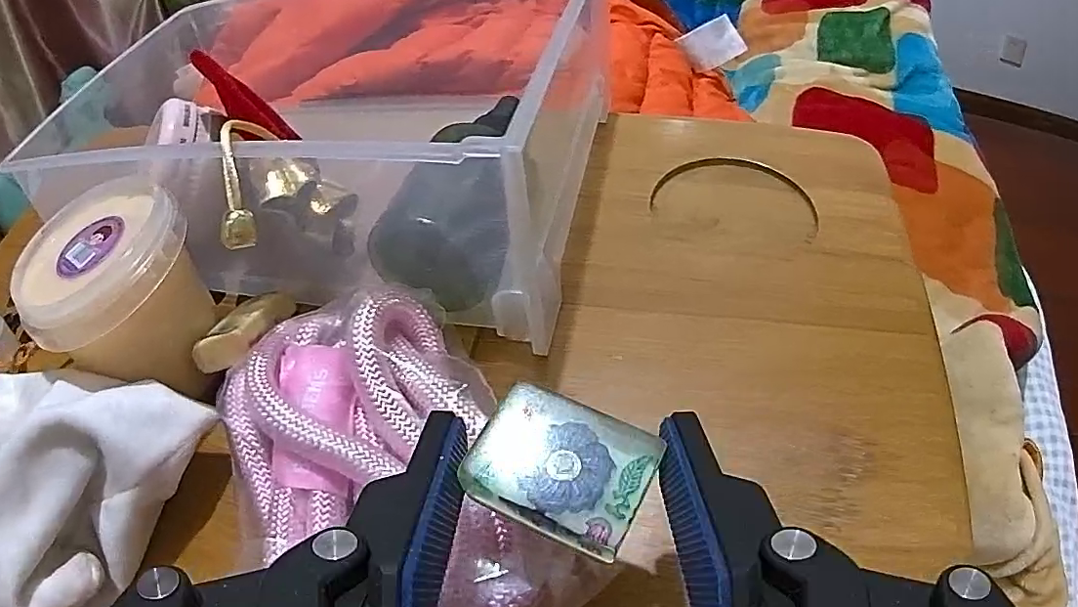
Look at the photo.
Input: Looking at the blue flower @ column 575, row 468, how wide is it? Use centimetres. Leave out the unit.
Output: 1.3
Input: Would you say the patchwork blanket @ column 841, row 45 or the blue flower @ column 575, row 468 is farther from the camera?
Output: patchwork blanket
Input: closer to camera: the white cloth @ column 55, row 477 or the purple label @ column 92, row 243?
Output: white cloth
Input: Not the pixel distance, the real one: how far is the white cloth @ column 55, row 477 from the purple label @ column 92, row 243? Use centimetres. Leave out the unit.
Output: 7.6
